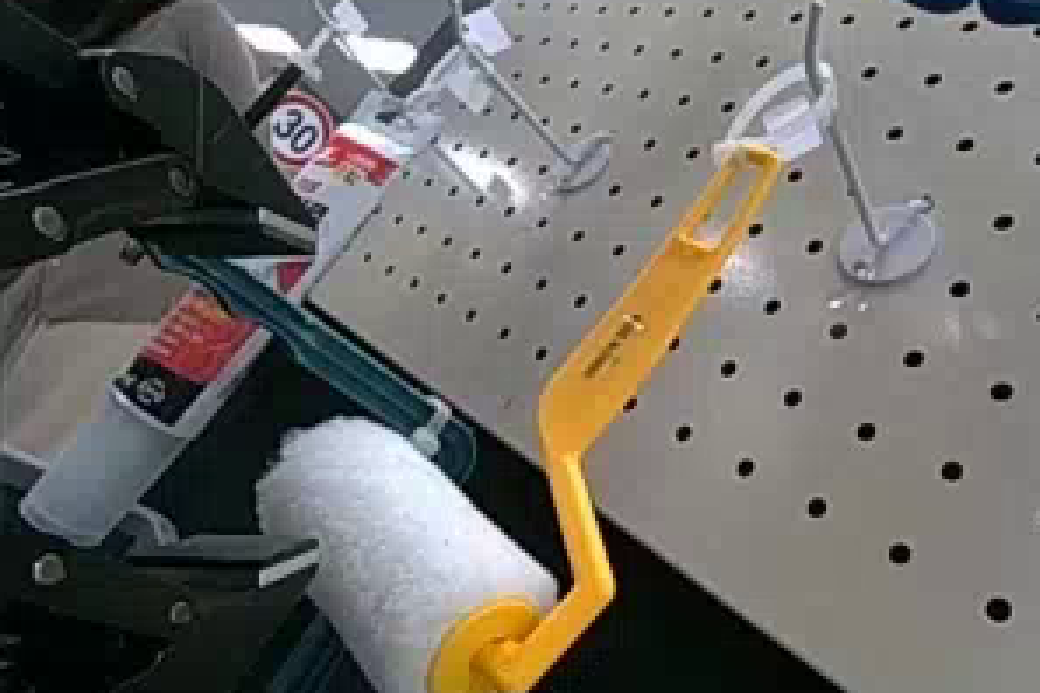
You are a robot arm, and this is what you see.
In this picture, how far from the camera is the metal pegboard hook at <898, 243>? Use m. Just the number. 0.27
